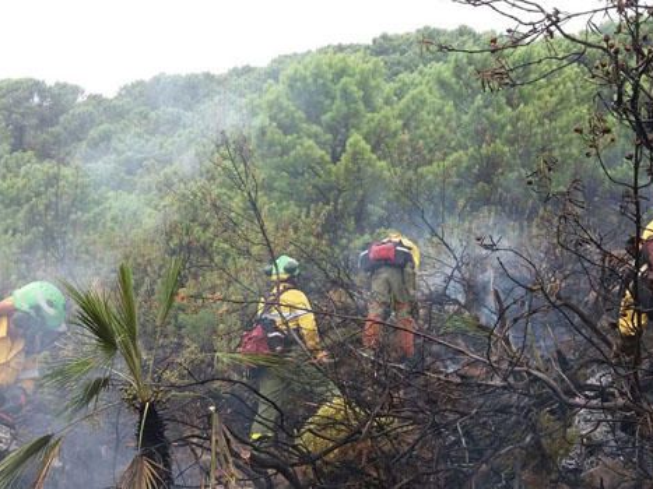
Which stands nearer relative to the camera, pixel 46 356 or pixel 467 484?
pixel 467 484

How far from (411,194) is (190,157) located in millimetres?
15696

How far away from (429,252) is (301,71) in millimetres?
4694

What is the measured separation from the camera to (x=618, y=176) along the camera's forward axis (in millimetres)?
11638

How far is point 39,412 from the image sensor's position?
782 cm

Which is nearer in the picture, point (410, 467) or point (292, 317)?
point (410, 467)

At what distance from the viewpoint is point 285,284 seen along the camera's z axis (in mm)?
7521

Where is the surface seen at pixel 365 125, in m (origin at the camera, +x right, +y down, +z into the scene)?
(0.59, -1.81, 14.00)

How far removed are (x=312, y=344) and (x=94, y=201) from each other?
12790 millimetres

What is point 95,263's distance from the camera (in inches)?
507

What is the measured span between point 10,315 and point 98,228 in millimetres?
8530

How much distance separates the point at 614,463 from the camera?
5.18 metres

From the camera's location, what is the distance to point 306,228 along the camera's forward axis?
10973mm

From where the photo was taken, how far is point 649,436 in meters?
3.83

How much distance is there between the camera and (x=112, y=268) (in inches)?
479

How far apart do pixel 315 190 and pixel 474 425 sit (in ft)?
25.4

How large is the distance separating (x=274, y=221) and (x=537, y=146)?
11.7ft

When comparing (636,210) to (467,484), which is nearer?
(636,210)

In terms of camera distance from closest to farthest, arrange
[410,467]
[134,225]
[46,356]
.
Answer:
[410,467] → [46,356] → [134,225]

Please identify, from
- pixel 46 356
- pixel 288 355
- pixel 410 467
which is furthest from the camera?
pixel 46 356

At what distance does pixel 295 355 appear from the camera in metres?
6.05

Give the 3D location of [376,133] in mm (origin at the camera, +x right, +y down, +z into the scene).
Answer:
(757, -1670, 13906)

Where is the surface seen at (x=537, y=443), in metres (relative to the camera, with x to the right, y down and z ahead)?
(1.20, 1.13, 5.23)
